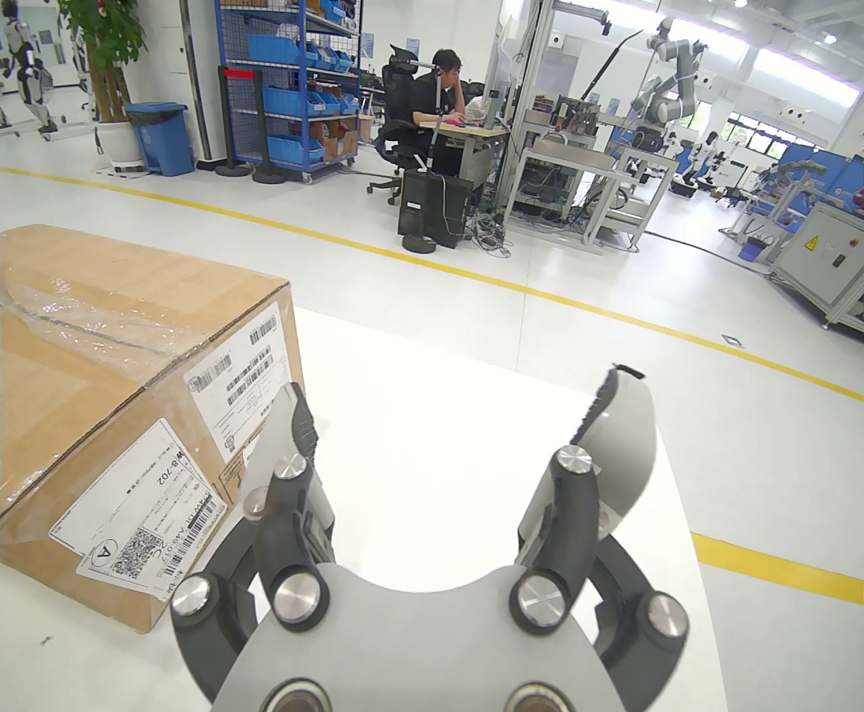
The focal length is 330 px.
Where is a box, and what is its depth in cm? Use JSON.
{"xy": [145, 367], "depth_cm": 18.9}
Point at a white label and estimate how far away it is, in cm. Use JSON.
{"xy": [142, 522], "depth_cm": 20.3}
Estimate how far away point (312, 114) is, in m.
2.83
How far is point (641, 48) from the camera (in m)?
3.68
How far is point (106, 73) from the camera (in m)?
2.31
